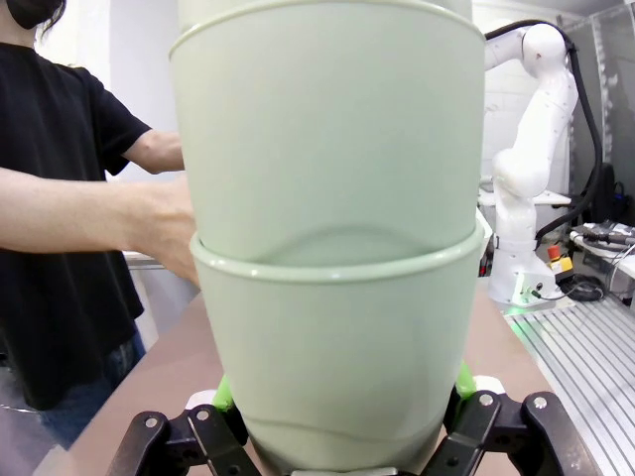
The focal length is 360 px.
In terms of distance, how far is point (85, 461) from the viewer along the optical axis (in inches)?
11.96

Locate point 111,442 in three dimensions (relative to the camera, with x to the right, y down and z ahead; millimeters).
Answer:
(-251, 242, 341)

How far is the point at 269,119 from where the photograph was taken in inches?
2.26

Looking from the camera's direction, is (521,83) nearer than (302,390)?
No

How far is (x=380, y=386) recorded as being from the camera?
0.244 ft

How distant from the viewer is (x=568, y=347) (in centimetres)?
63.7

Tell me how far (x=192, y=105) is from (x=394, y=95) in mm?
39

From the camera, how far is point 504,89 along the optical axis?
3.06m

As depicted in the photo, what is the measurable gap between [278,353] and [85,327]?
23.64 inches

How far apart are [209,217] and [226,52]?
3.4 cm

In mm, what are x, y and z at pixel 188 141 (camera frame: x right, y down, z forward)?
(-27, -22, 70)

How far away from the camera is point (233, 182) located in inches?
2.54

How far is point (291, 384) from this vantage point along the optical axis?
0.248 feet

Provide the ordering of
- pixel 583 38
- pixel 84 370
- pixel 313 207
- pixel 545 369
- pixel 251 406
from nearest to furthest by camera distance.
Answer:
pixel 313 207 → pixel 251 406 → pixel 84 370 → pixel 545 369 → pixel 583 38

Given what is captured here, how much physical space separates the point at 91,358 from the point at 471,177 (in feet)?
2.13

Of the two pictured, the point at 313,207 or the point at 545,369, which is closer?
the point at 313,207

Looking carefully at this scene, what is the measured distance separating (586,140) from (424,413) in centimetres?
428.0

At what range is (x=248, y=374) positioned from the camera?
0.08m

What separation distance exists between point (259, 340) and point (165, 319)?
2394 mm

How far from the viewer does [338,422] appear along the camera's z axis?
7.8cm

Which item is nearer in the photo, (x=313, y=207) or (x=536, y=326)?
(x=313, y=207)

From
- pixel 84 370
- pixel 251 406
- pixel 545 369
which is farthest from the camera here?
pixel 545 369

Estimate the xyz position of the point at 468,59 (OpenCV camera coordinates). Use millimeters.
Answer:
(31, -38, 63)
